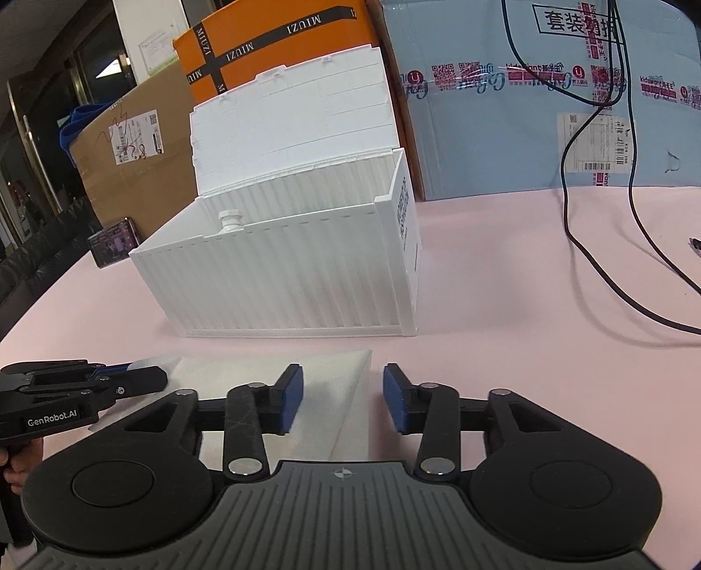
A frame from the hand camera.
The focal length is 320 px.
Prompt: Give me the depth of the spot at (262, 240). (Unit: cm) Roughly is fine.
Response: 19 cm

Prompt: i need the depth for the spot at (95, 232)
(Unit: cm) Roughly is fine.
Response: 183 cm

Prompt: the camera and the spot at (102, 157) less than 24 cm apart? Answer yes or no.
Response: No

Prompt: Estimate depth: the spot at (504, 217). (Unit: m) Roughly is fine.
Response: 0.30 m

